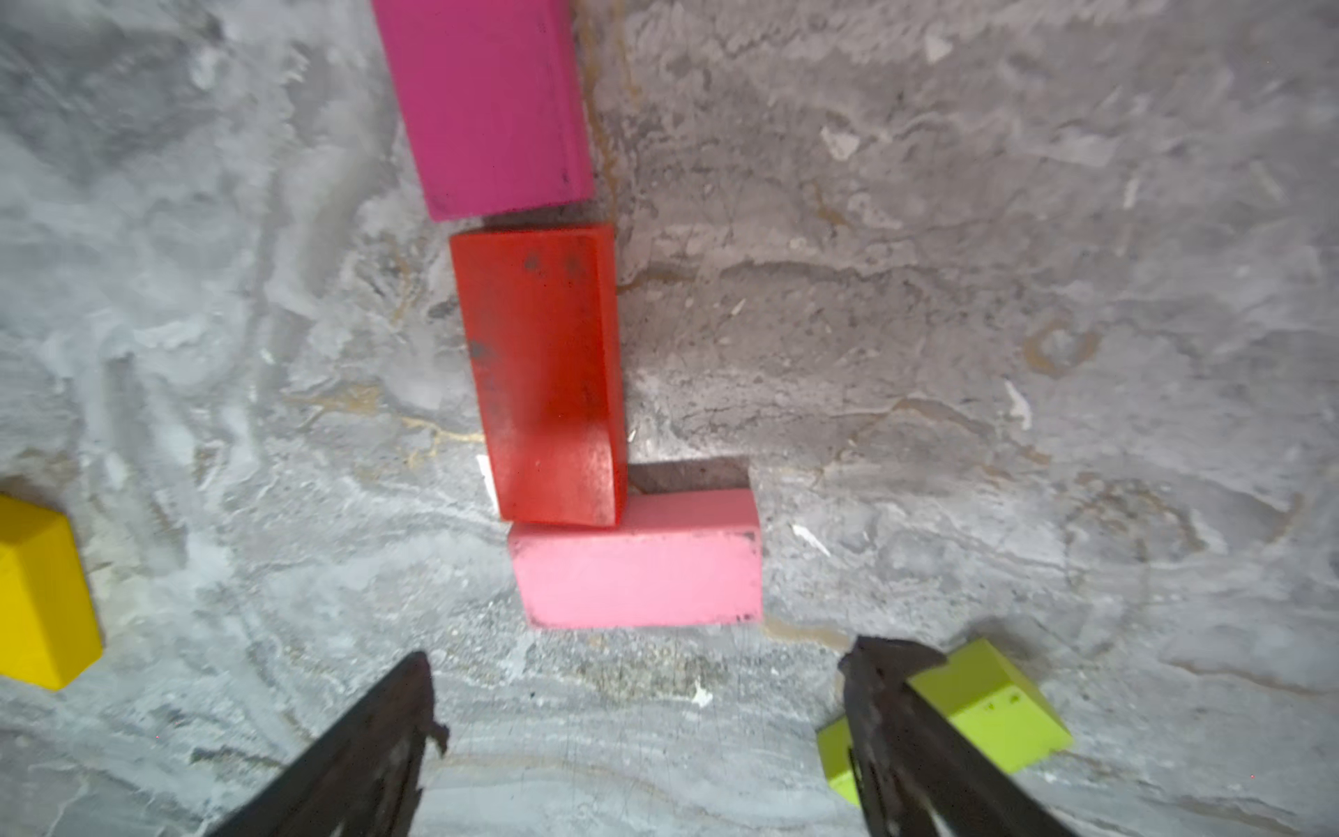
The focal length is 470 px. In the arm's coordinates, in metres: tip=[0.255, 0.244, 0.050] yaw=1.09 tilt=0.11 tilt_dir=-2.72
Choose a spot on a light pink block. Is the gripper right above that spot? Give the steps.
Light pink block: at (637, 572)
Where the gripper would land: (653, 600)
Offset right in the picture ~ -0.004 m
Offset up in the picture ~ 0.007 m
Picture right, in the arm's axes = (cos(yaw), sin(yaw)) = (cos(1.09), sin(1.09)) = (0.462, 0.887)
Picture up, in the arm's axes = (-sin(yaw), cos(yaw)) = (-0.887, 0.462)
Move = offset right * picture right + offset up * picture up = -0.004 * (0.462, 0.887) + 0.007 * (-0.887, 0.462) = (-0.008, 0.000) m
Target = tip + move = (0.255, 0.244) + (-0.008, 0.000) = (0.247, 0.244) m
Distance to move = sqrt((-0.008)**2 + 0.000**2) = 0.008 m
Lined up (within 0.02 m)? 0.008 < 0.02, so yes
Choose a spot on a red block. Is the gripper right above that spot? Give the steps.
Red block: at (542, 371)
Where the gripper would land: (653, 600)
Offset right in the picture ~ -0.022 m
Offset up in the picture ~ 0.054 m
Picture right, in the arm's axes = (cos(yaw), sin(yaw)) = (cos(1.09), sin(1.09)) = (0.462, 0.887)
Picture up, in the arm's axes = (-sin(yaw), cos(yaw)) = (-0.887, 0.462)
Move = offset right * picture right + offset up * picture up = -0.022 * (0.462, 0.887) + 0.054 * (-0.887, 0.462) = (-0.058, 0.005) m
Target = tip + move = (0.255, 0.244) + (-0.058, 0.005) = (0.197, 0.249) m
Distance to move = sqrt((-0.058)**2 + 0.005**2) = 0.058 m
Lined up (within 0.02 m)? 0.058 >= 0.02, so no
